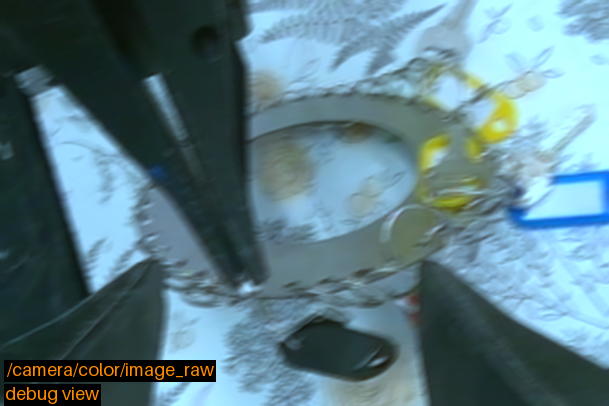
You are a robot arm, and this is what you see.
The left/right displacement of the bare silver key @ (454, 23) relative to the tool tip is 74 mm right.
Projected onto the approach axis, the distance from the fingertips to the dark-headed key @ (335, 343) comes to 49 mm.
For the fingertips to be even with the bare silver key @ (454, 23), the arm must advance 193 mm.
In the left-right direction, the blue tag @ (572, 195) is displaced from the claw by 112 mm right.
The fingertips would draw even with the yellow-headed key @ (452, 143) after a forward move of 107 mm.
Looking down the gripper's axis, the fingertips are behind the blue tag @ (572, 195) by 103 mm.
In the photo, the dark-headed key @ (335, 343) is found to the right of the gripper.
